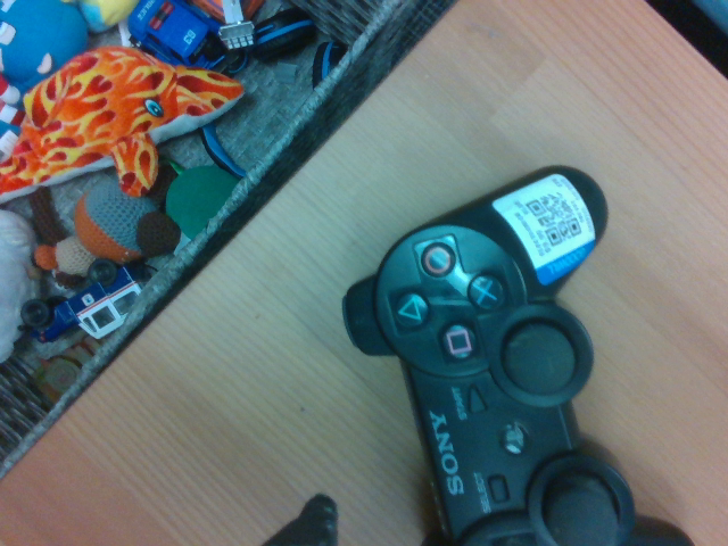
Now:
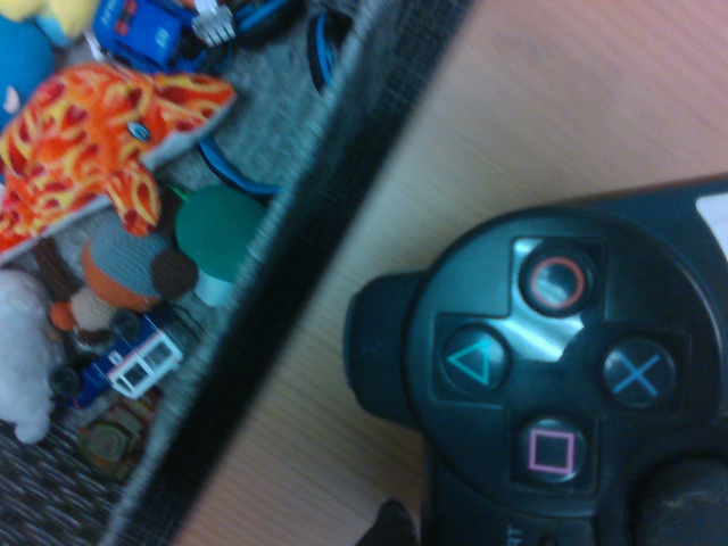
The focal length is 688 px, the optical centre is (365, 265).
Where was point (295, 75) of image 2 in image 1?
[297, 89]
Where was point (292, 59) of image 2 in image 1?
[297, 76]
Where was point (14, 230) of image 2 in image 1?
[18, 175]
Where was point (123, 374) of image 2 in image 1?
[91, 315]
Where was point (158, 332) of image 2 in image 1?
[132, 283]
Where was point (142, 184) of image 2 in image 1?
[145, 153]
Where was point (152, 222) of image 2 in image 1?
[147, 186]
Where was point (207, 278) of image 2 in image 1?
[187, 240]
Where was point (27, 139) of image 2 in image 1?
[53, 97]
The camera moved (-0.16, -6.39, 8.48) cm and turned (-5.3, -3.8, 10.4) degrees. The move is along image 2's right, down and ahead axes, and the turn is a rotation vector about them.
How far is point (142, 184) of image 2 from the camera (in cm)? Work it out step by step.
In image 1: (145, 153)
Lens distortion: small
Corrected for the turn = (145, 153) rotated by (5.3, 3.8, -10.4) degrees = (169, 127)
Shift in y = 127 - 184 = -57 px
Pixels from centre = 127 - 265 = -138 px
Depth = (focal length · move down - pixels from centre · move ahead) / shift = (688 · (-6.39) - (-138) · 8.48) / (-57) = (-4396.32 - (-1170.24)) / (-57) = -3226.08 / (-57) = 56.6 cm
